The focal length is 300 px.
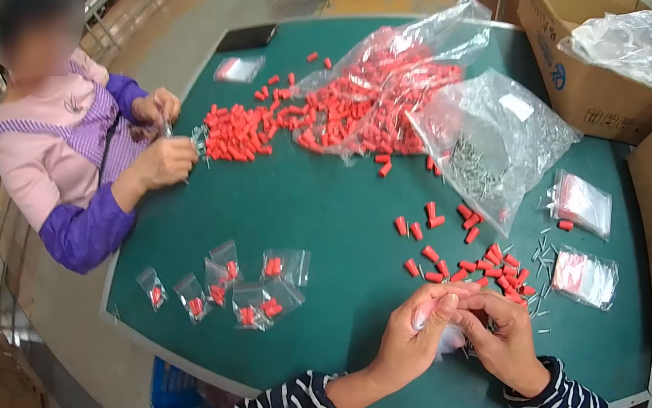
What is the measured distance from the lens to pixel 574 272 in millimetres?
291

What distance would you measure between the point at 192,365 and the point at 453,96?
54.7 cm

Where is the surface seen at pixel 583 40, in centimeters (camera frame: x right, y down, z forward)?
(37.2, -23.7, 26.3)

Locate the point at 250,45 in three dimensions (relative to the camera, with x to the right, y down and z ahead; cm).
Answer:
(-19.4, -38.1, 64.0)

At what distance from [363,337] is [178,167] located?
37.4 cm

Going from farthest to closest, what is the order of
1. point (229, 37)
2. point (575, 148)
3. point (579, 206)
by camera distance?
1. point (229, 37)
2. point (575, 148)
3. point (579, 206)

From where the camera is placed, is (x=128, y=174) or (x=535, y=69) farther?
(x=535, y=69)

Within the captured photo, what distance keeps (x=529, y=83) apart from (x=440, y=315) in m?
0.481

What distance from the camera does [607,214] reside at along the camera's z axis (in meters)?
0.299

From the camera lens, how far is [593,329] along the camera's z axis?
0.259 m

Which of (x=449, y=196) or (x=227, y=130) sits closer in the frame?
(x=449, y=196)

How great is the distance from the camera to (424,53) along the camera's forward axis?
0.468m

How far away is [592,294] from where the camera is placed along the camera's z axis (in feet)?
0.895

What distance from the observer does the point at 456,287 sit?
26.4 centimetres

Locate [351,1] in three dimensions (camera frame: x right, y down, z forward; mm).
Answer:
(149, -1450, 1784)

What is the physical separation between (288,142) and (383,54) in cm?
22.7

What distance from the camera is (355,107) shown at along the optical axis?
470mm

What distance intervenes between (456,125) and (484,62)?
0.203 meters

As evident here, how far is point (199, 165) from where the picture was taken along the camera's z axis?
0.521m

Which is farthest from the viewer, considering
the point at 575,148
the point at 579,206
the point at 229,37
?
the point at 229,37

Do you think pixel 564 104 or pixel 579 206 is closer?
pixel 579 206

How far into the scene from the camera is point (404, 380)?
247 millimetres

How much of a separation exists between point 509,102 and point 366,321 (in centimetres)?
37.4
